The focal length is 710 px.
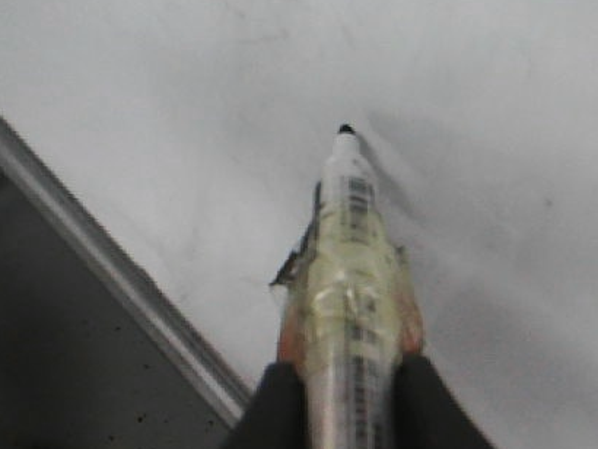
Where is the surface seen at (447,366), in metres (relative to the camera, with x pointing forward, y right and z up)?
(0.202, 0.042, -0.041)

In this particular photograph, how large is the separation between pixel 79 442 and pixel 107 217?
926mm

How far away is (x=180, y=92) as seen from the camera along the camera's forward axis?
0.234 m

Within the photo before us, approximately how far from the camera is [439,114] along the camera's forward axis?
0.581 ft

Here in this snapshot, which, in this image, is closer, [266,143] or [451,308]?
[451,308]

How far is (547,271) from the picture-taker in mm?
172

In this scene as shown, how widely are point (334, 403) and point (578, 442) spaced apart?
0.360ft

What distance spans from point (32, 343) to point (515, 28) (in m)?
1.139

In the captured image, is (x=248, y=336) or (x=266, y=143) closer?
(x=266, y=143)

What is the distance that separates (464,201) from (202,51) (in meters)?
0.095

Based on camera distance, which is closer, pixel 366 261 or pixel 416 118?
pixel 366 261

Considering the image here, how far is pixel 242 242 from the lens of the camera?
239mm

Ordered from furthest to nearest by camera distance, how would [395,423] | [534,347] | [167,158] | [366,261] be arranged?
[167,158]
[534,347]
[366,261]
[395,423]

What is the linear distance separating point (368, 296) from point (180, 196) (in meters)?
0.141

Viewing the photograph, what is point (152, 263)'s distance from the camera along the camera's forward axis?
0.274m

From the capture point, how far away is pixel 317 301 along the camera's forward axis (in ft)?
0.403

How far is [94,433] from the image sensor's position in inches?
43.75

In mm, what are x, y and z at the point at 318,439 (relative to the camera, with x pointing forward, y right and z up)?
(97, 3, -29)

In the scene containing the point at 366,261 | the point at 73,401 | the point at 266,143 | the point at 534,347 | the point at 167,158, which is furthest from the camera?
the point at 73,401

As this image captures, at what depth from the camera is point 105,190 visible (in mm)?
276

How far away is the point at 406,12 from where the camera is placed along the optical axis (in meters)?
0.174

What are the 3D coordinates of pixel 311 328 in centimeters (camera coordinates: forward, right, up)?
(11.9, 0.2, -1.7)

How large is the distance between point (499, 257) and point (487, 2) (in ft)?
0.205
